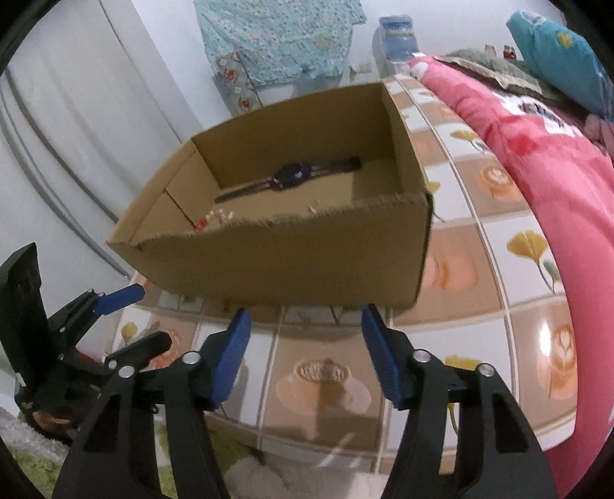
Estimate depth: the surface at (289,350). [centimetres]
I'd estimate 18.4 centimetres.
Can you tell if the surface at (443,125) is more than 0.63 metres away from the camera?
No
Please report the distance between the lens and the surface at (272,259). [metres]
0.142 metres, roughly.
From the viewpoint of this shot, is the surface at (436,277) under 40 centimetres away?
Yes
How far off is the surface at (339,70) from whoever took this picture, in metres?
Roughly 1.447 metres from the viewpoint.
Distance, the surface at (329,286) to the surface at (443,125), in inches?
Around 12.5 inches, point to point.
